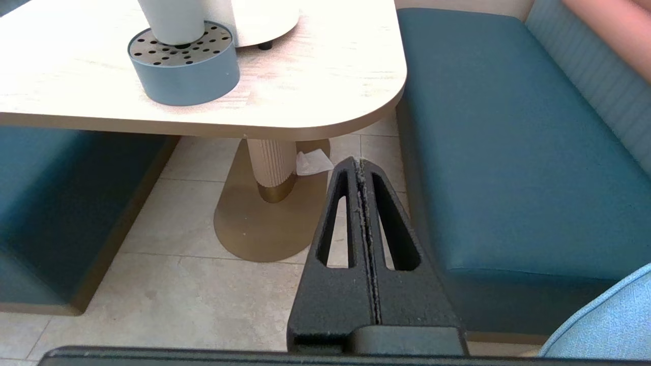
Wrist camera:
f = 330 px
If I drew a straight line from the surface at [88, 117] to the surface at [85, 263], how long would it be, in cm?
73
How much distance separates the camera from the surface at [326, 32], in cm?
51
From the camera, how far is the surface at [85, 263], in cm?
90
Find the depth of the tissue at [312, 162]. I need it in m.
1.30
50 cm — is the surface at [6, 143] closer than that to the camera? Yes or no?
no
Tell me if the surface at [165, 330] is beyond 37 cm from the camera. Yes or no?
yes
